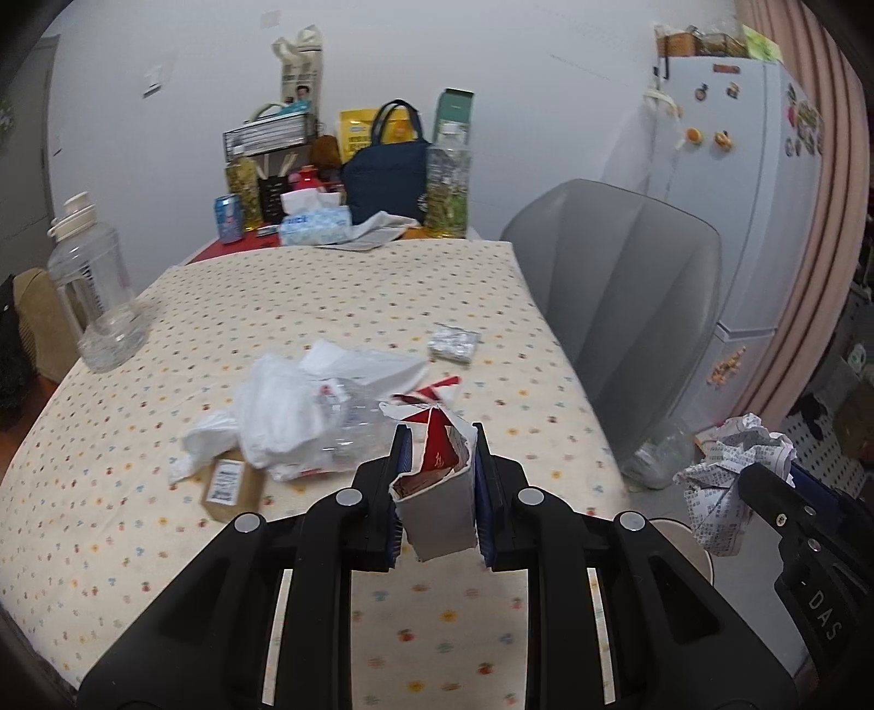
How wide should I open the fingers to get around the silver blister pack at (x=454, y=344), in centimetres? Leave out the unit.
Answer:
4.5
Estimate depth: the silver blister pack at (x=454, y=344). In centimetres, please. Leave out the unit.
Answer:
31.5
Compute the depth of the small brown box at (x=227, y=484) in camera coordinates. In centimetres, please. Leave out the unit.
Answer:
17.1
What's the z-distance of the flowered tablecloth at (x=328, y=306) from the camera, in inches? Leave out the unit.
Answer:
16.1
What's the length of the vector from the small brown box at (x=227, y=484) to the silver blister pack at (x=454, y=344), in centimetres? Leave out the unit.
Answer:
22.6
